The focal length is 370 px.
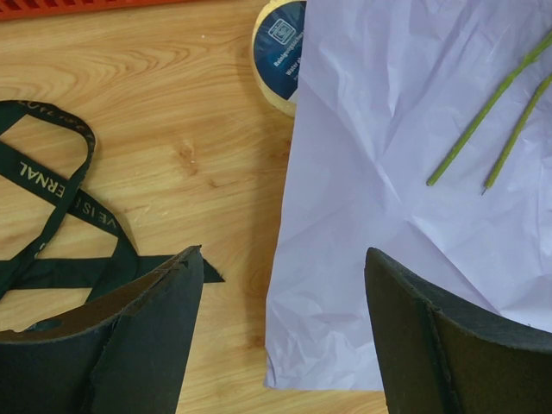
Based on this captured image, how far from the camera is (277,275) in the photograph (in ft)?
0.921

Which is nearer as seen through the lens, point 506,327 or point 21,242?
point 506,327

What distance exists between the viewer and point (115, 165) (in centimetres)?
32.5

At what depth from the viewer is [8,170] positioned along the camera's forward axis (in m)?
0.313

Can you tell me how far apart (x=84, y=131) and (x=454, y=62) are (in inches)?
13.70

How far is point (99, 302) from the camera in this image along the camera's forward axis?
90mm

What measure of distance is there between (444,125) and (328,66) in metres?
0.136

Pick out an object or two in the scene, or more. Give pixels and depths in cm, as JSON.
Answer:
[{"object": "black ribbon", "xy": [44, 177], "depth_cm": 31.5}]

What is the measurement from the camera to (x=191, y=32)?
1.138 ft

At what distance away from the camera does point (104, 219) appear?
0.311 metres

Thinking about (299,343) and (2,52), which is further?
(2,52)

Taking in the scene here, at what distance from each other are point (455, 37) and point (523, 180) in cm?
15.5

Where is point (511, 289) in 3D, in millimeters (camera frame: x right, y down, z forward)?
(220, 77, 338)

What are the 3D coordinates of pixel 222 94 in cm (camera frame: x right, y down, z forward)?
(-4.8, -10.2, 34.2)

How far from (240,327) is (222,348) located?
0.89 inches

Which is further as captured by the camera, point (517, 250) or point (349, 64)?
point (517, 250)

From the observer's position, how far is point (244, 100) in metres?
0.343

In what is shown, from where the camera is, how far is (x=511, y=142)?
357mm
